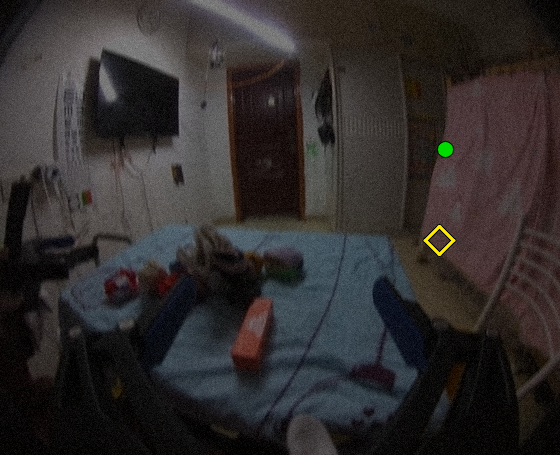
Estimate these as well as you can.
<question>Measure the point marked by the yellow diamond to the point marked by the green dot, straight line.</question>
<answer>about 0.708 meters</answer>
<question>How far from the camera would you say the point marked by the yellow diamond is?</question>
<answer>about 1.294 meters</answer>
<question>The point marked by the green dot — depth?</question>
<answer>about 1.259 meters</answer>
